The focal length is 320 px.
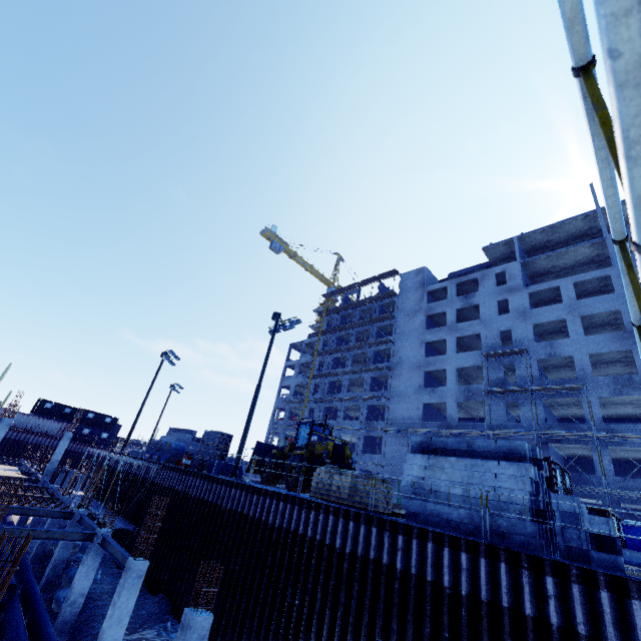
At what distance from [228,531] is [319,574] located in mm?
6183

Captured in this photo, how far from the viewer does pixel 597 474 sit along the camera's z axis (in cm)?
2512

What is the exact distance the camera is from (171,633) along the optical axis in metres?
14.3

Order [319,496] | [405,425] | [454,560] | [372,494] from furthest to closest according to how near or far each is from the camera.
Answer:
[405,425]
[319,496]
[372,494]
[454,560]

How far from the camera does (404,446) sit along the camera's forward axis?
37031mm

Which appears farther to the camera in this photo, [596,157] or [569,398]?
[569,398]

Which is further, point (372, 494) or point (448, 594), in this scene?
point (372, 494)

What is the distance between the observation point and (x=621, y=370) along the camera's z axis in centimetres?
3148

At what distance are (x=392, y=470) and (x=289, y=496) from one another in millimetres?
26213

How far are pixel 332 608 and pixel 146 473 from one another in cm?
2008

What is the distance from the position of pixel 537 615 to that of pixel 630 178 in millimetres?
11148

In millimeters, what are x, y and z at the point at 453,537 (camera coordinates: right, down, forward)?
(3892, 6359, 9398)

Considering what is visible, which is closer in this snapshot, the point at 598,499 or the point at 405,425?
the point at 598,499

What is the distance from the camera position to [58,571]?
17.6 meters

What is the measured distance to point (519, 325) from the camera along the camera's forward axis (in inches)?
1357

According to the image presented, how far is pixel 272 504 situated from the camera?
14.8m

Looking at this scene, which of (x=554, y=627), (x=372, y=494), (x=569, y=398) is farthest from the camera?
(x=569, y=398)

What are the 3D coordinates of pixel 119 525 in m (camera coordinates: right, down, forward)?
(-13.60, 13.87, 21.70)

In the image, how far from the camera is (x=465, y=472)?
34.4 feet

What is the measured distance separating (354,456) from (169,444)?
23361 mm

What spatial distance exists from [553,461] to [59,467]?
5814cm

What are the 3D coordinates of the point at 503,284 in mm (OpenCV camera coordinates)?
(23900, -4649, 41906)

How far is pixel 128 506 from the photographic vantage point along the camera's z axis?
24.5 m
